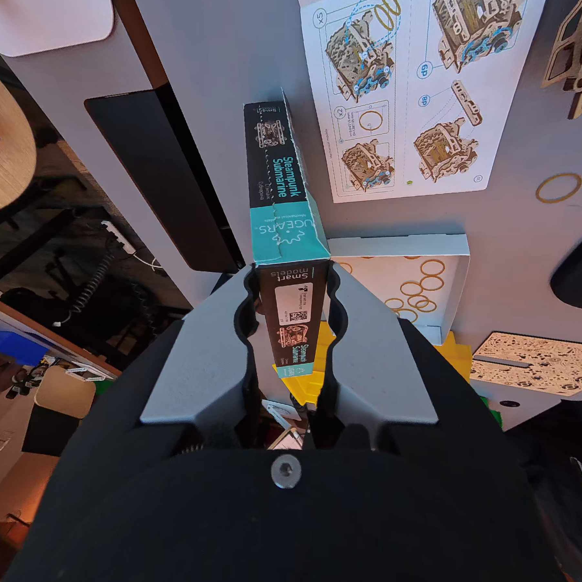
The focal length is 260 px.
Depth-wise, of the box at x=283, y=194 and point x=89, y=418, the nearer is point x=89, y=418.
Depth-wise, of point x=82, y=175 and point x=259, y=376, the nearer is point x=259, y=376.
Depth-wise, of point x=361, y=232 and point x=495, y=118, the nearer is point x=495, y=118.
